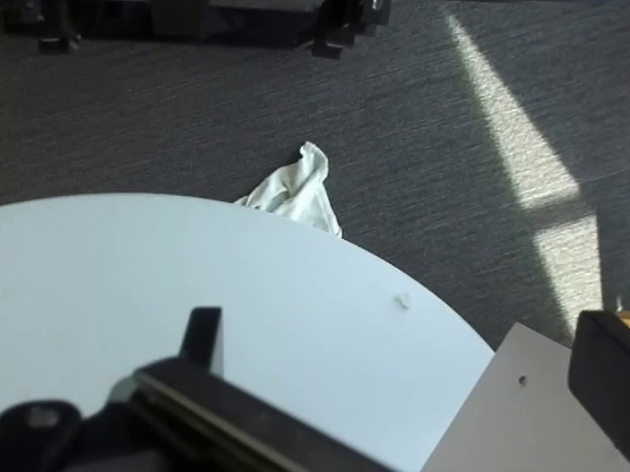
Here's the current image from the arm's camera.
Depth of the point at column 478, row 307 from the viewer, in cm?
150.9

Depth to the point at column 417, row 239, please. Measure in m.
1.446

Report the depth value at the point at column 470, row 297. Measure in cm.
150.0

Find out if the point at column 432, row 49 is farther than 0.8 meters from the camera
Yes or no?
yes

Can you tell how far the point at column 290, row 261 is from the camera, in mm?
624

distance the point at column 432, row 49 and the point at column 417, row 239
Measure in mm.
399

